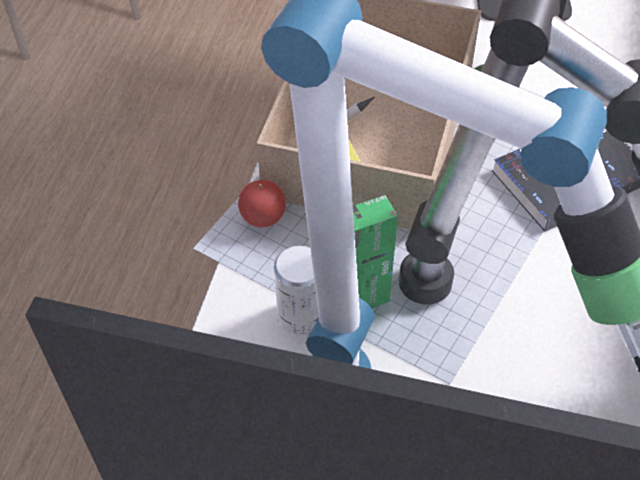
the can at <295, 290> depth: 46.8 in
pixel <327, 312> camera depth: 42.1 in
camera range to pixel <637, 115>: 35.8 in
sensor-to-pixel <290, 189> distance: 54.8 in
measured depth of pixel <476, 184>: 56.7 in
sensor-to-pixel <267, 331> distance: 50.5 in
